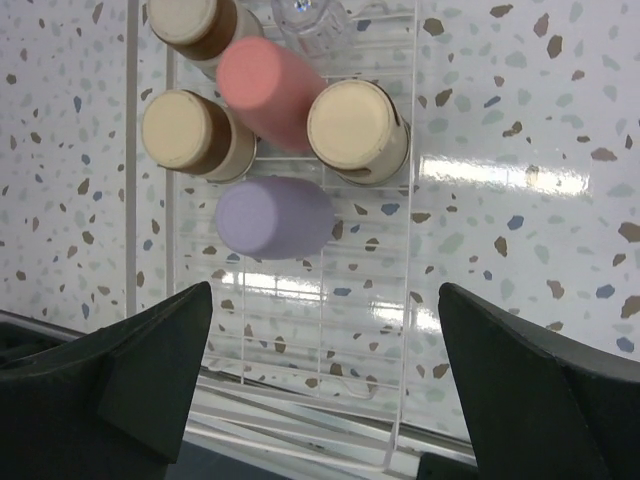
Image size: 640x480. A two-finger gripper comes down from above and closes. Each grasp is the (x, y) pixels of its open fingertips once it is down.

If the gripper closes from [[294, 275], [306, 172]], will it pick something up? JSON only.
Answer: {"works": false, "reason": "slips"}

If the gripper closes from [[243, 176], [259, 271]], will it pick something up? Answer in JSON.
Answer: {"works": true}

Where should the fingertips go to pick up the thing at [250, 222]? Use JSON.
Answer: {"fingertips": [[270, 271], [271, 166]]}

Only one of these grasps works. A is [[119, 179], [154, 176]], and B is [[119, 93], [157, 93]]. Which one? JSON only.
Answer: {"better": "A", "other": "slips"}

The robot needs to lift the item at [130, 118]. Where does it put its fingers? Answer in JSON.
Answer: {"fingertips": [[120, 186], [152, 157]]}

